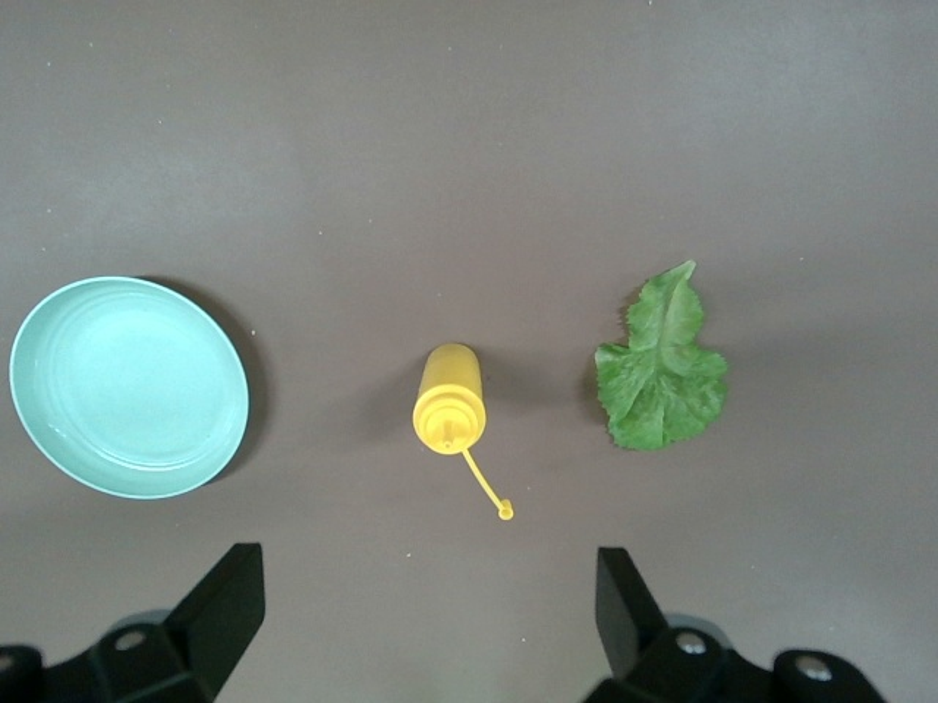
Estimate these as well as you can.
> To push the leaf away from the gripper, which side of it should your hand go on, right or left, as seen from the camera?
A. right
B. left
B
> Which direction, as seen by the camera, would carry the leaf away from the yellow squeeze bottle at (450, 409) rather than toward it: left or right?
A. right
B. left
A
